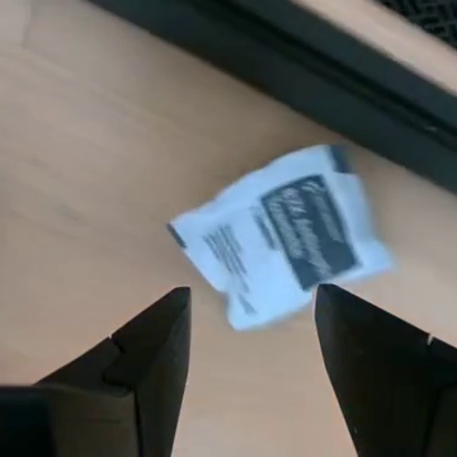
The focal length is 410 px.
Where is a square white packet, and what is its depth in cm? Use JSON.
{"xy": [279, 239], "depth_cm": 12.4}
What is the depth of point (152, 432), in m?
0.07
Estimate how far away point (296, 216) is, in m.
0.12
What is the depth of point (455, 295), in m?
0.14
